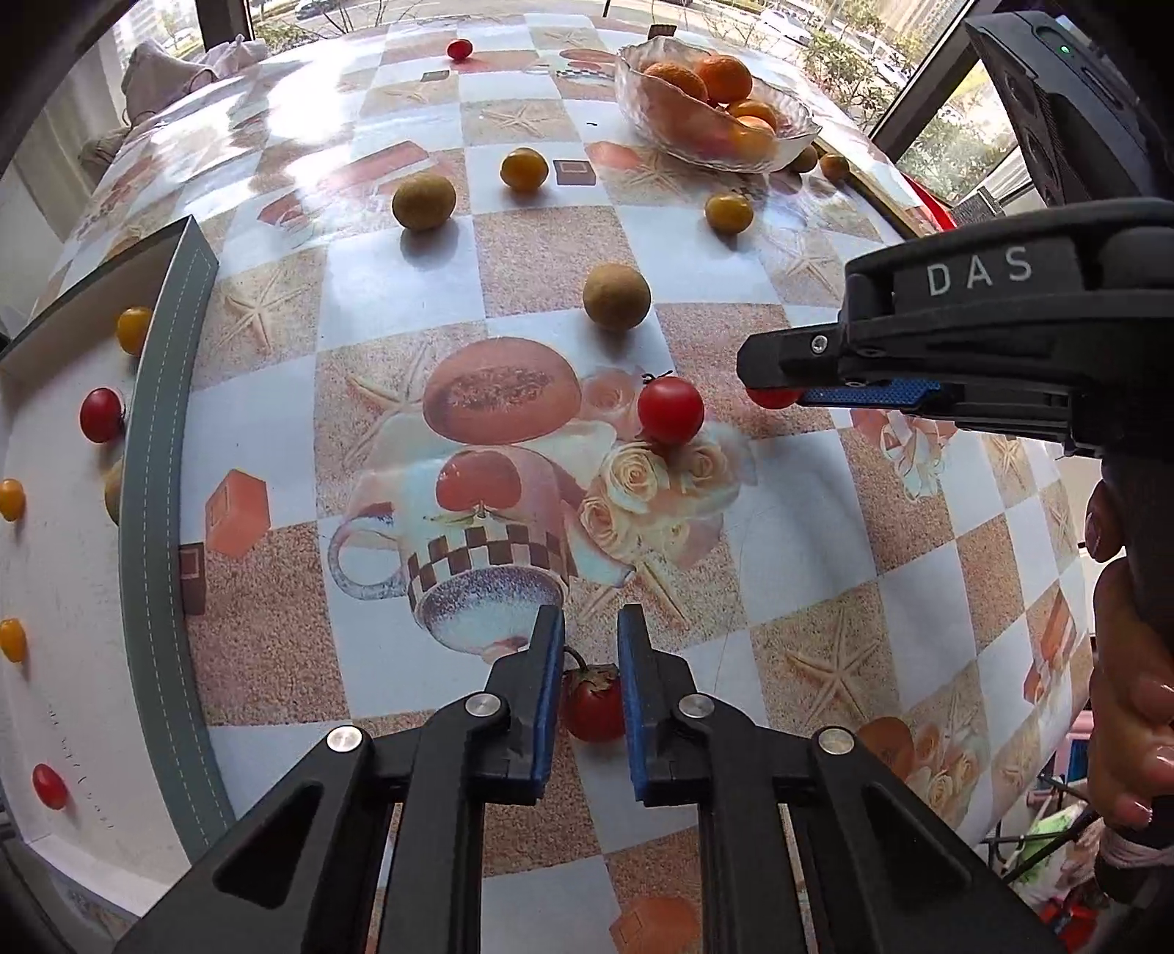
Q1. Does the red cherry tomato at <670, 409> stay within the width that fits between gripper fingers opened to 47mm?
A1. Yes

Q2. Using the wrist camera's axes, express the position of the red cherry tomato at <670, 409> relative to the brown fruit at <617, 296> as left/right, up/down and forward/back distances. No need to be exact.
A2. Right by 16mm, down by 41mm and back by 4mm

